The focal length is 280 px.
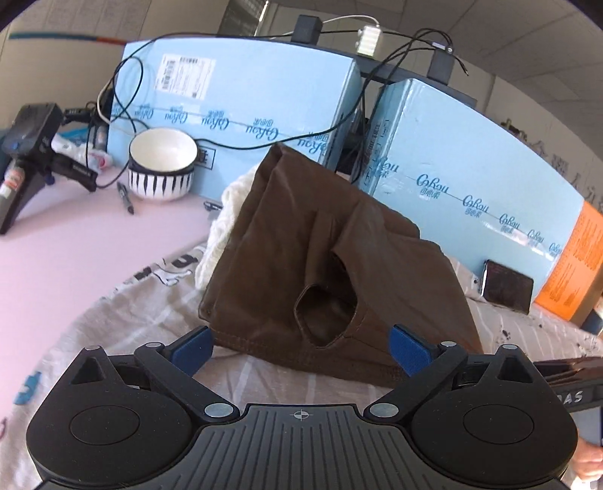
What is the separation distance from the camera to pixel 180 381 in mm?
71

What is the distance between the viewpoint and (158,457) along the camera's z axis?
4.0cm

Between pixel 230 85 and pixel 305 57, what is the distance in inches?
4.89

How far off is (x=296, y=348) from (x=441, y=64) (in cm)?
48.4

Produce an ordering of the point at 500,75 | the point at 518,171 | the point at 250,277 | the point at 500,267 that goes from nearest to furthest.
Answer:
1. the point at 250,277
2. the point at 518,171
3. the point at 500,267
4. the point at 500,75

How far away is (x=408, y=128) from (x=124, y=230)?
399 mm

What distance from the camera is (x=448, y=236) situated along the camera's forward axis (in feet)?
1.340

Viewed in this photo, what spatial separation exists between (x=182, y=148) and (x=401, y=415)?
46.9 cm

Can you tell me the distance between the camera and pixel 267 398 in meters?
0.155

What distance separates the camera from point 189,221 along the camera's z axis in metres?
0.372

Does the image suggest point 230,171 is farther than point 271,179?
Yes

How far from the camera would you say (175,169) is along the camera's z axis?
388 millimetres

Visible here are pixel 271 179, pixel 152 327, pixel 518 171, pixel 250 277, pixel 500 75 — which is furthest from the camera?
pixel 500 75

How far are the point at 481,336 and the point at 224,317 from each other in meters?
0.298

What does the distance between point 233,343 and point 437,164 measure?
36.0 centimetres

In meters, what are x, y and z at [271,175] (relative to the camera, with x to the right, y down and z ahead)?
(-0.028, -0.074, 0.238)

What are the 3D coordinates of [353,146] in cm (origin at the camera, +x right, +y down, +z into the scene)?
(8.7, -19.2, 44.7)

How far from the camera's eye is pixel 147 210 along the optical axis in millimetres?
361

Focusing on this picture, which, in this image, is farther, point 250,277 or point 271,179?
point 271,179

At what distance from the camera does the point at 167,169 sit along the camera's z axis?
0.382 meters

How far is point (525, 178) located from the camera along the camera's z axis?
0.357m

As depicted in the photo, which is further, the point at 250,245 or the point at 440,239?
the point at 440,239

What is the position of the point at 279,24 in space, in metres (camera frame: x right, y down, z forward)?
(-0.338, -3.358, 2.977)
